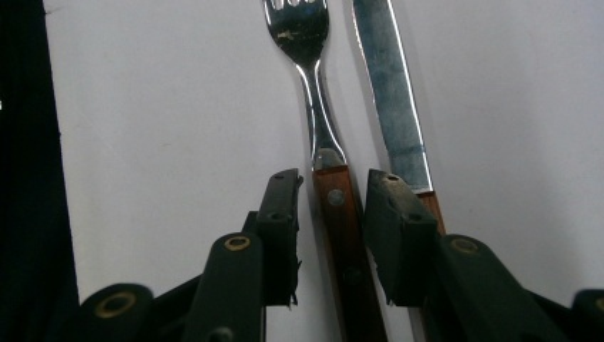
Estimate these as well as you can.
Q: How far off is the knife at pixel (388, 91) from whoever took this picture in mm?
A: 114
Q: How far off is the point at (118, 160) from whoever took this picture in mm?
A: 116
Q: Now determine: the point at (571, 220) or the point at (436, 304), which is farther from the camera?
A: point at (571, 220)
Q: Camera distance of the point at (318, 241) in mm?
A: 113
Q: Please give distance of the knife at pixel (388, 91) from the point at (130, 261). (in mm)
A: 113
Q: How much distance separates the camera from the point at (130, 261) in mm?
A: 113
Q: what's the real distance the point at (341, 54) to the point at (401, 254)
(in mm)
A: 79
